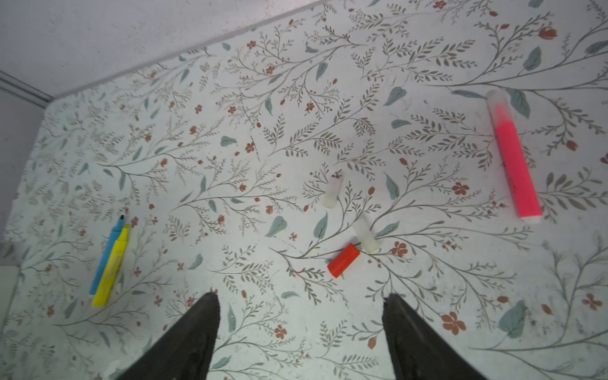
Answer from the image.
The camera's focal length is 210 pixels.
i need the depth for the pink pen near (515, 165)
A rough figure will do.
Approx. 21 centimetres.

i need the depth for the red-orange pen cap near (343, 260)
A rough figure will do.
Approx. 24 centimetres.

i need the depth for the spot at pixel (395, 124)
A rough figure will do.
Approx. 27 centimetres.

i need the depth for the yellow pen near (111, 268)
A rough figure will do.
Approx. 34 centimetres.

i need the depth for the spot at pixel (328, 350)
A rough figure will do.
Approx. 23 centimetres.

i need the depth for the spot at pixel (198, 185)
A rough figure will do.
Approx. 34 centimetres.

